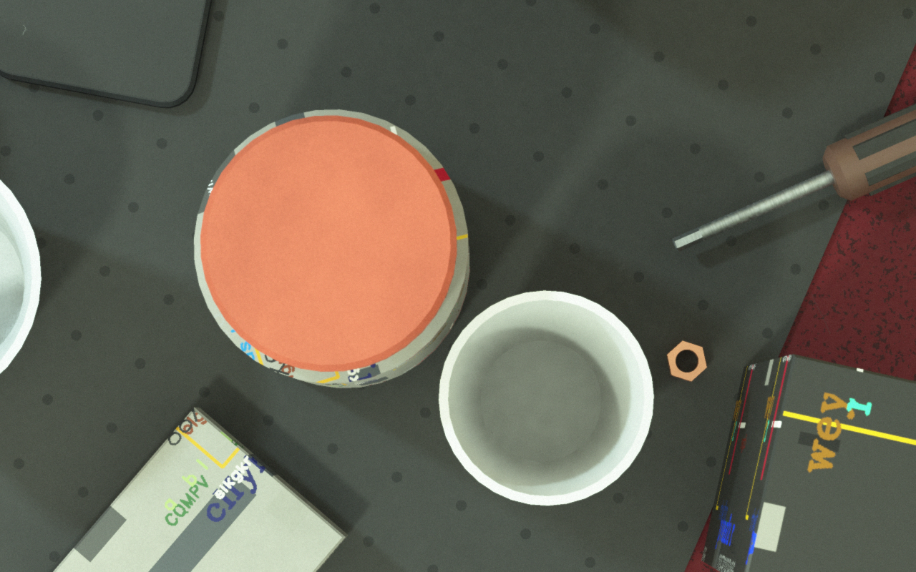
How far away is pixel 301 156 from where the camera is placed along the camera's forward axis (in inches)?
43.19

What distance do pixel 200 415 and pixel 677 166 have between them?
19.3 cm

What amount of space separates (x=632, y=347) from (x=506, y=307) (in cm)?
4.3

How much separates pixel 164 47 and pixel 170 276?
0.08 m

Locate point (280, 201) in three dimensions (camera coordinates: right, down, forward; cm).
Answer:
(-5.6, -2.7, 109.6)

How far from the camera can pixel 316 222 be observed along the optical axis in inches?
43.15

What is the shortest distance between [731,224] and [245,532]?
0.667 ft

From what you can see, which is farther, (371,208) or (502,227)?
(502,227)

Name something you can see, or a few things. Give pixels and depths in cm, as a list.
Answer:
- nut (698, 355): 123.0 cm
- cup (546, 397): 123.3 cm

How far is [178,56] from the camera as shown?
1.24 metres

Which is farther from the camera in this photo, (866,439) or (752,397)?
(752,397)

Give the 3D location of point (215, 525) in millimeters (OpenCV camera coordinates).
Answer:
(-85, 84, 1210)

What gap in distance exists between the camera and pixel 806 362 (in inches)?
40.83

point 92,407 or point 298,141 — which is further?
point 92,407

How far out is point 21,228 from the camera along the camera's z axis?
115.6 cm

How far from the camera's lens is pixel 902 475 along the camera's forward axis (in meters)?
1.03

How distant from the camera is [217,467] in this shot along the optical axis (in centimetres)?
121.1

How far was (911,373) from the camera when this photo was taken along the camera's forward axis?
1238mm
